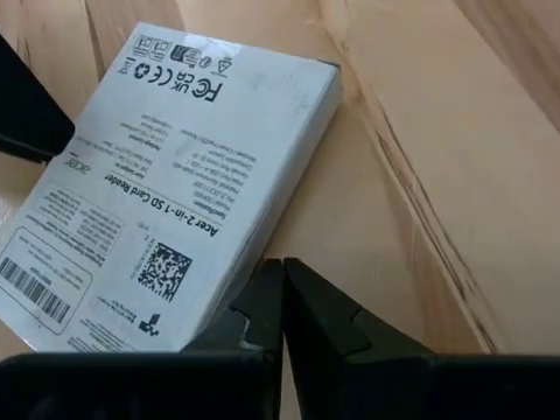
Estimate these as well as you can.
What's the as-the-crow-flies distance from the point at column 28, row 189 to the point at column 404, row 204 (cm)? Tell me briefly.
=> Looks like 14.4 cm.
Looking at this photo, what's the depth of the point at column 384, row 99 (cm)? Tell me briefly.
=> About 12.0 cm from the camera.
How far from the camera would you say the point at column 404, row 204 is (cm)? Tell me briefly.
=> Around 10.8 cm.
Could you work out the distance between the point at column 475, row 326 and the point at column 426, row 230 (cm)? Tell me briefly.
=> ~2.6 cm
